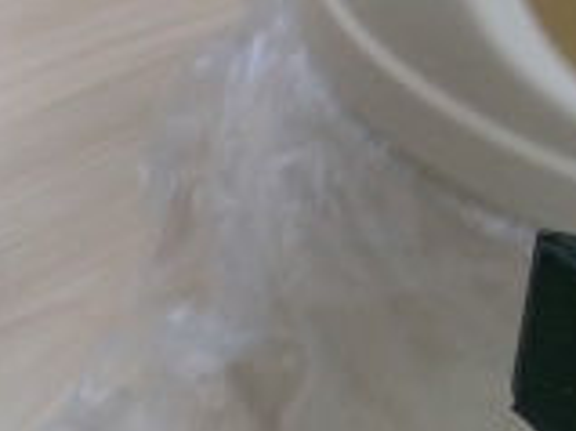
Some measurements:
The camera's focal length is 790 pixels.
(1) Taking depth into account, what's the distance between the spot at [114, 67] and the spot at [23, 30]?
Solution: 2.0 in
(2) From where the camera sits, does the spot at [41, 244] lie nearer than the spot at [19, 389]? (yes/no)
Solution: No
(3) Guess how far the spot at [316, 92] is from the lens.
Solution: 7.5 in
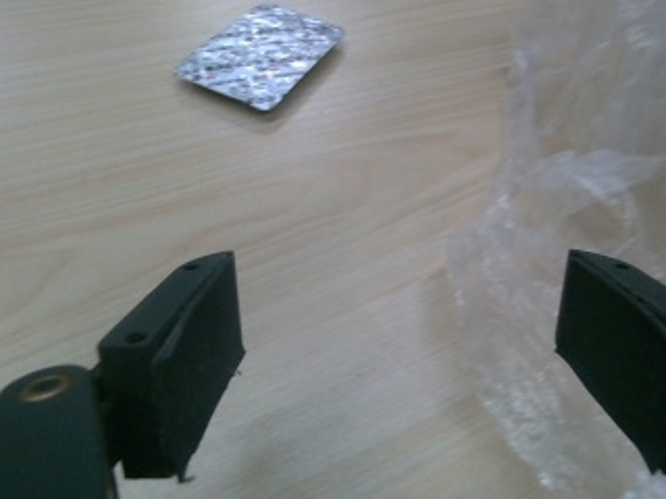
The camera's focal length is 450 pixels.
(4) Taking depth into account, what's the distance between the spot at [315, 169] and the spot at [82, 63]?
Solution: 5.4 in
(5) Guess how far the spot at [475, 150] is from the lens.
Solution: 8.5 in
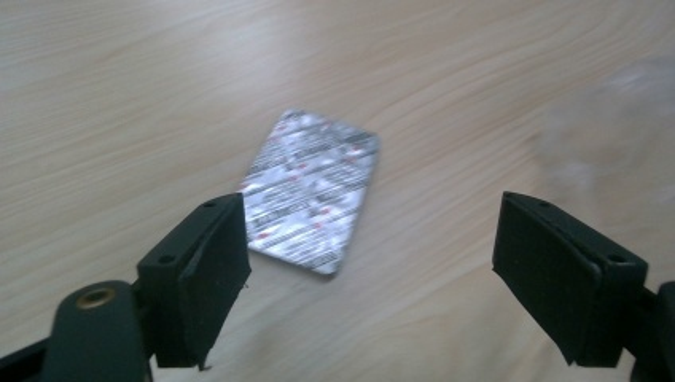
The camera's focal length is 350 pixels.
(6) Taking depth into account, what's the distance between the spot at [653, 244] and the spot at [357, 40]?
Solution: 8.7 in
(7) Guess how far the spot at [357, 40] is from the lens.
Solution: 10.1 in
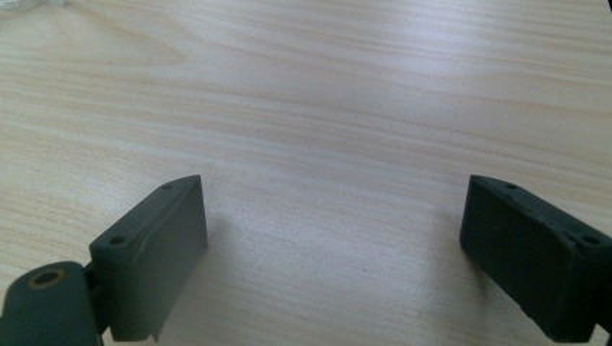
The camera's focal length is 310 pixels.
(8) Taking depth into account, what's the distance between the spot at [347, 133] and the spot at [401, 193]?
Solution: 1.4 in
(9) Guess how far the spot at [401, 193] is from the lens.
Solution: 5.0 in
